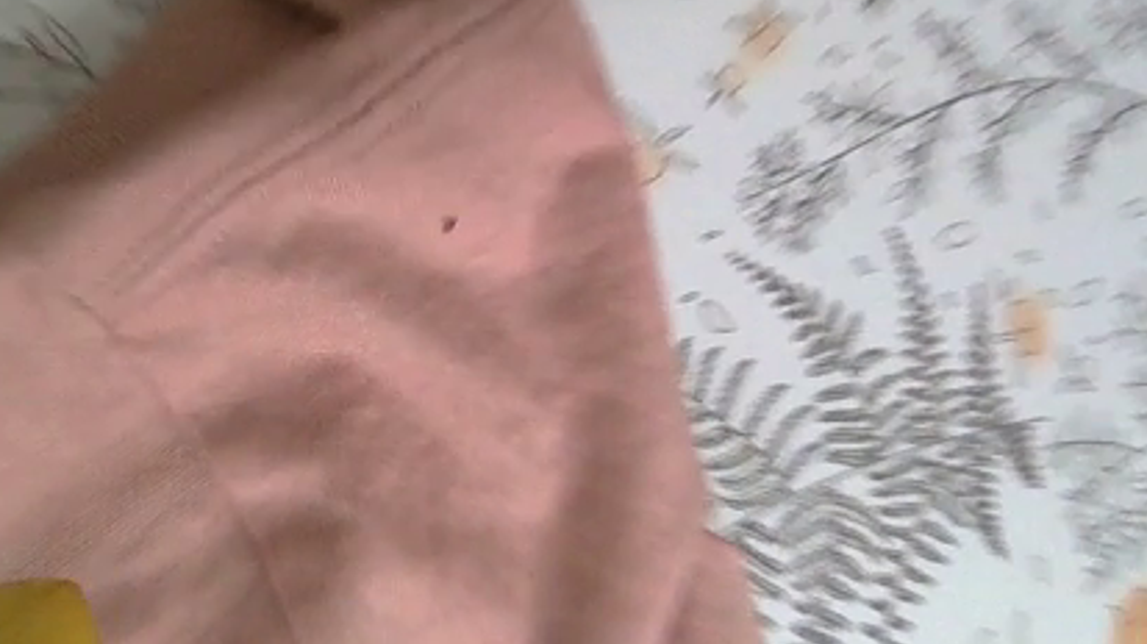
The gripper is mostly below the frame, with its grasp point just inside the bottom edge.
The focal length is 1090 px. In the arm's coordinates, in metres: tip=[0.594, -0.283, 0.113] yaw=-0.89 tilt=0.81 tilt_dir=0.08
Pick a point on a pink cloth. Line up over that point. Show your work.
Pink cloth: pixel (354, 390)
Going straight down, the gripper lands at: (360, 546)
Gap right in the picture: about -0.002 m
Gap up in the picture: about 0.023 m
Picture right, in the arm's axes = (cos(yaw), sin(yaw)) = (cos(-0.89), sin(-0.89)) = (0.629, -0.777)
Picture up, in the arm's axes = (-sin(yaw), cos(yaw)) = (0.777, 0.629)
Move = gap right * picture right + gap up * picture up = -0.002 * (0.629, -0.777) + 0.023 * (0.777, 0.629) = (0.017, 0.016) m
New position = tip + move = (0.594, -0.283) + (0.017, 0.016) = (0.611, -0.267) m
Distance to move = sqrt(0.017^2 + 0.016^2) = 0.023 m
Lined up before moving (within 0.02 m)? 0.023 >= 0.02, so no
